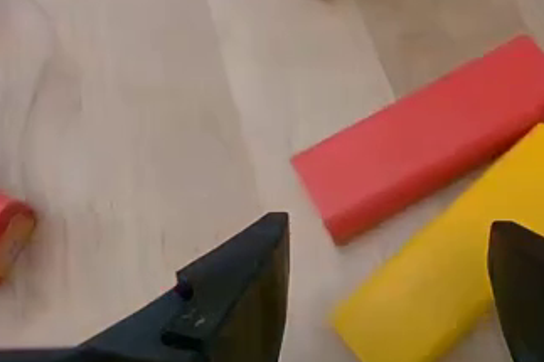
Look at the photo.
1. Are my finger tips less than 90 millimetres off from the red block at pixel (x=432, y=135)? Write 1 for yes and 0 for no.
1
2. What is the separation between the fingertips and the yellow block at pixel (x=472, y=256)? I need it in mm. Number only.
26
